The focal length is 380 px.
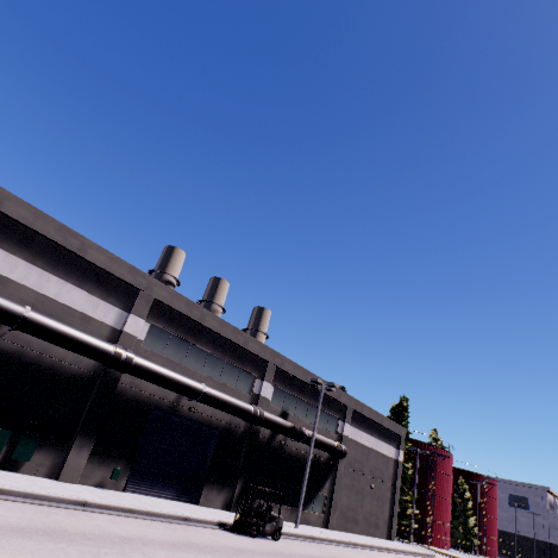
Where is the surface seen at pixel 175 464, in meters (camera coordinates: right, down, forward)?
(-6.02, 10.86, 21.16)

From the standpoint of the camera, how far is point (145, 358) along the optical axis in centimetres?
2064

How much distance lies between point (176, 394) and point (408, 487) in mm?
41279

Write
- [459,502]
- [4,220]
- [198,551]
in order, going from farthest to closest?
1. [459,502]
2. [4,220]
3. [198,551]

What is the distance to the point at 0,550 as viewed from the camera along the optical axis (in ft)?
24.8

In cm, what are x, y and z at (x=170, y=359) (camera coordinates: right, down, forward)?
(-637, 487, 2178)

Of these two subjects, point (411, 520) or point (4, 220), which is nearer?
point (4, 220)

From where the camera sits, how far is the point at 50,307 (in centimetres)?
1751

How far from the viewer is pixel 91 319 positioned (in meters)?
18.8

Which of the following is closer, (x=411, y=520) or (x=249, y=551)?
(x=249, y=551)

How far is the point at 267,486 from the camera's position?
25.9 meters

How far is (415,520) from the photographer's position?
1871 inches

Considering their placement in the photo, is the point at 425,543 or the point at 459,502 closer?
the point at 425,543

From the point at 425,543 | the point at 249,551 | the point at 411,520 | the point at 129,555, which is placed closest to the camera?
the point at 129,555

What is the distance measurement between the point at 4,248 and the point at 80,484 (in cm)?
1148

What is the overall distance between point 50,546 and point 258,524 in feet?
38.9

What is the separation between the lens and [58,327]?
16.3 meters

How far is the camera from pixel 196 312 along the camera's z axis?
23.4 m

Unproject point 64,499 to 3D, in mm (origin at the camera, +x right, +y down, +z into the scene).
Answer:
(-7885, 8164, 13188)

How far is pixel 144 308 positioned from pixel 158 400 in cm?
522

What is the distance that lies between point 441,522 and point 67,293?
54555 mm

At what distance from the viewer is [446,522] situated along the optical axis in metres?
50.2

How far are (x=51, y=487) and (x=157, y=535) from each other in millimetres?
5261
